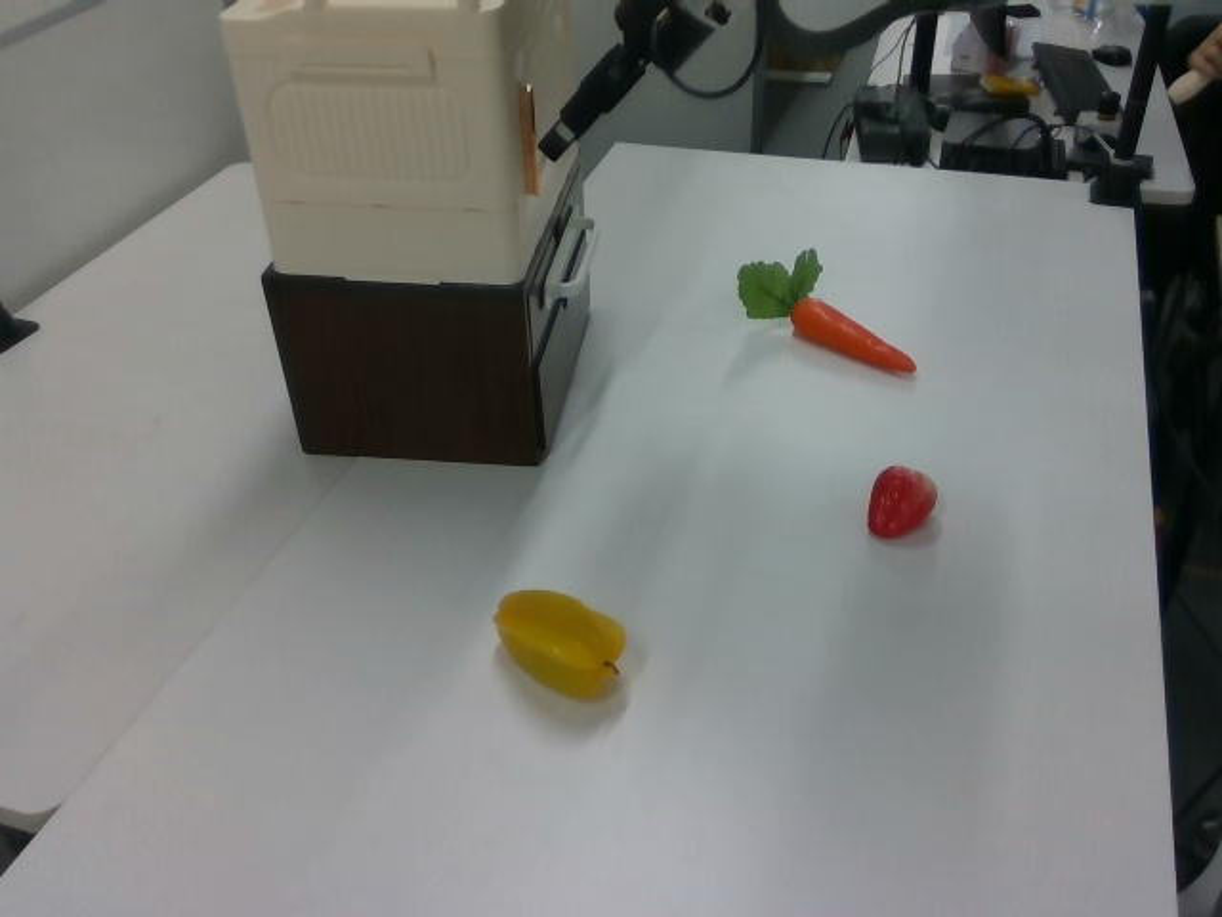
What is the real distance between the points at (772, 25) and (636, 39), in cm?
15.4
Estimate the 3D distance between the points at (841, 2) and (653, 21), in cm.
19.3
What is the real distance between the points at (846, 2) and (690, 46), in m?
0.190
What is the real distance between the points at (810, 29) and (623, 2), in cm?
21.0
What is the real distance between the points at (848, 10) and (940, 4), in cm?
6.3
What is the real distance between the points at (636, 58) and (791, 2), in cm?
18.4
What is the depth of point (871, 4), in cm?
81.7
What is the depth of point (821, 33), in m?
0.832
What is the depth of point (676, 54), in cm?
97.8
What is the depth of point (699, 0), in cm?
93.5
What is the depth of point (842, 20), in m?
0.824
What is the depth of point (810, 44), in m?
0.845
